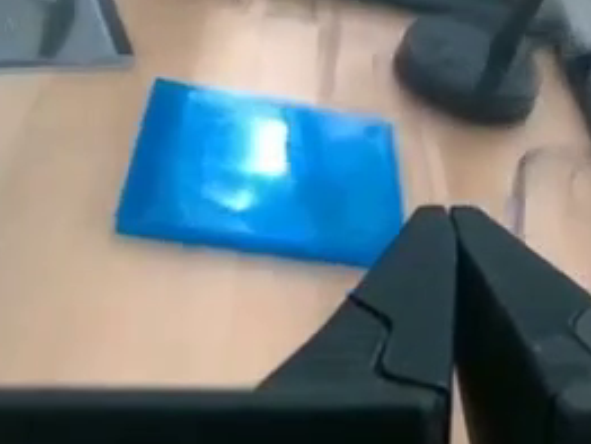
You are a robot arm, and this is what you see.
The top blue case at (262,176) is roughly 17 cm across.
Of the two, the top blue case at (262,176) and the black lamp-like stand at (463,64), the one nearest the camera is the top blue case.
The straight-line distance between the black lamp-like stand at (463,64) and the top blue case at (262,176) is 22 cm.
